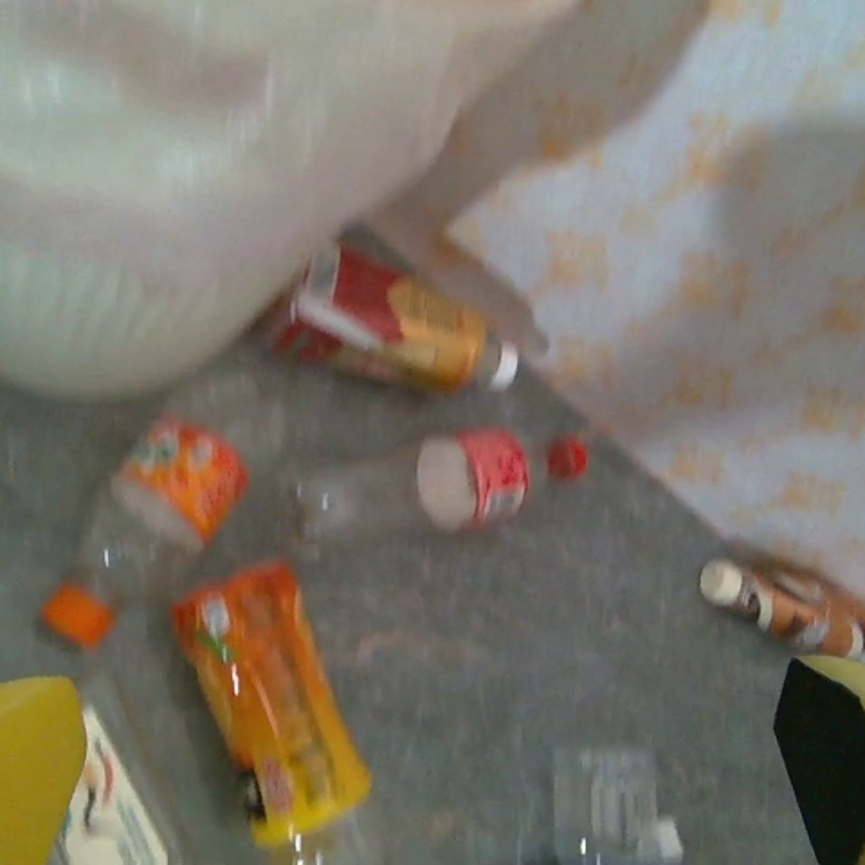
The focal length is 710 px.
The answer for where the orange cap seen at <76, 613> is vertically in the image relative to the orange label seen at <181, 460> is down.
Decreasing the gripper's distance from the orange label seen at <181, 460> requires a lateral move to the left.
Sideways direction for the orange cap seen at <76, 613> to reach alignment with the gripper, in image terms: right.
